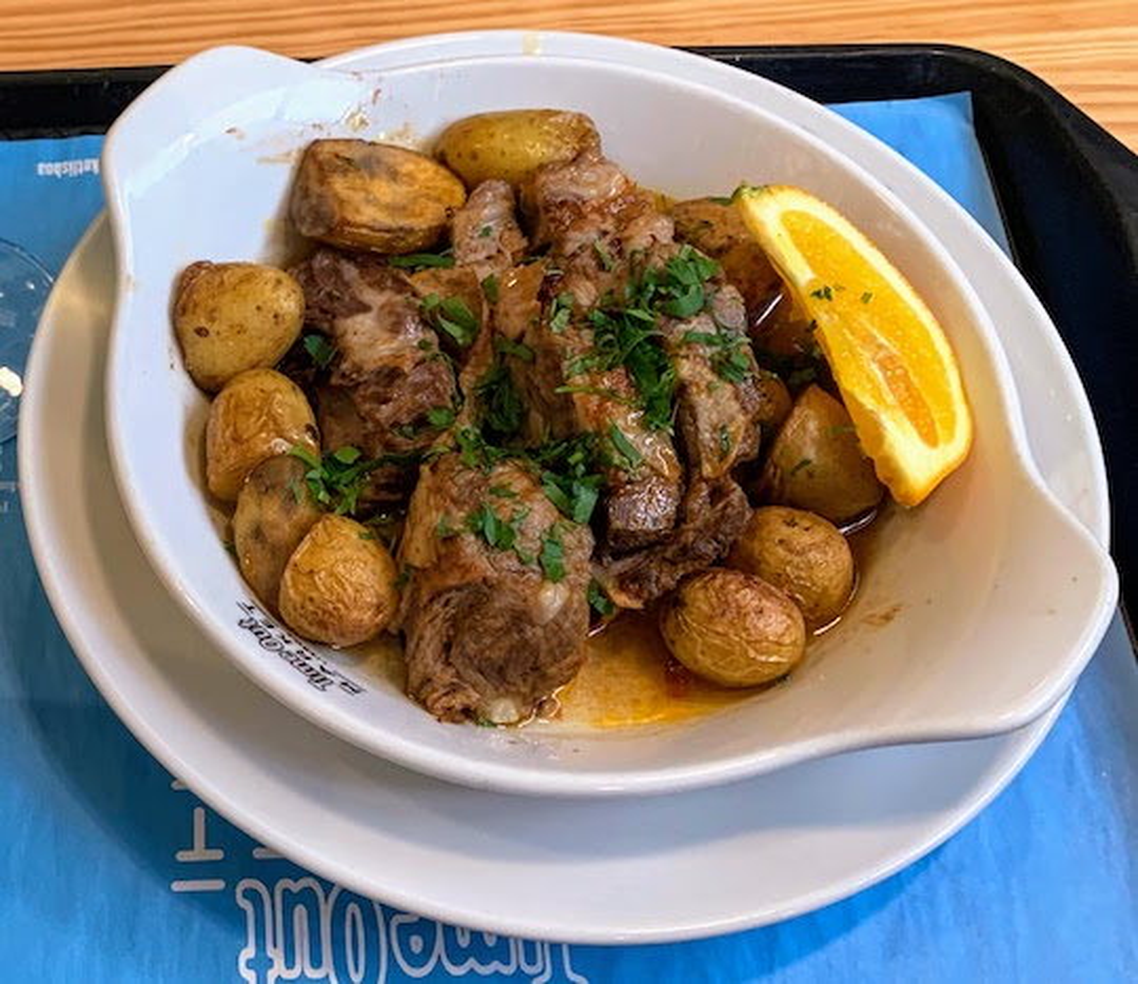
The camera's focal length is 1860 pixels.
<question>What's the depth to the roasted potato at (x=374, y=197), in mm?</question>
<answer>Around 490 millimetres</answer>
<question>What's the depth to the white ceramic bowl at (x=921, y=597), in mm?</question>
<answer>Around 459 millimetres</answer>
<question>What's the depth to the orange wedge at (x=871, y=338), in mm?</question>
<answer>Around 464 millimetres</answer>
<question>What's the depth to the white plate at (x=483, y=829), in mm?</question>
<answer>Around 435 millimetres</answer>
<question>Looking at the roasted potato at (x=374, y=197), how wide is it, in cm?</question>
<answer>Around 2.8 centimetres</answer>
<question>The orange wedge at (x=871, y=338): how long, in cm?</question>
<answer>Around 8.3 centimetres</answer>
